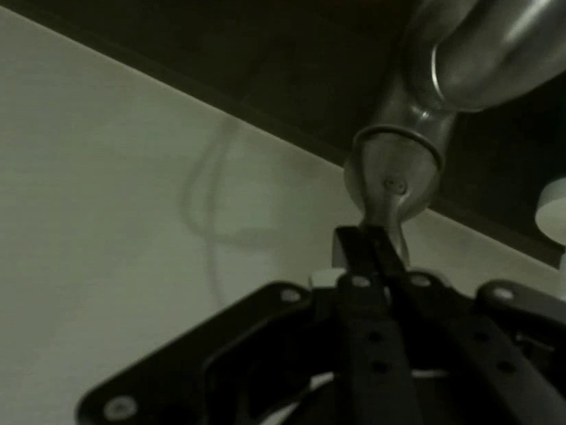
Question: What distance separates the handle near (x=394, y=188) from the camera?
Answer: 24.6 centimetres or so.

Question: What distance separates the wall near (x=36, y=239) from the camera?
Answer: 34.5 centimetres or so.

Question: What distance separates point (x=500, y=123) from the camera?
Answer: 36.9 centimetres or so.

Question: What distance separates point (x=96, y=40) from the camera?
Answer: 37.3 centimetres or so.

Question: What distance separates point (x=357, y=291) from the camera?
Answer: 12.5 centimetres or so.

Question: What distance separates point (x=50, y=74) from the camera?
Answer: 37.6 centimetres or so.

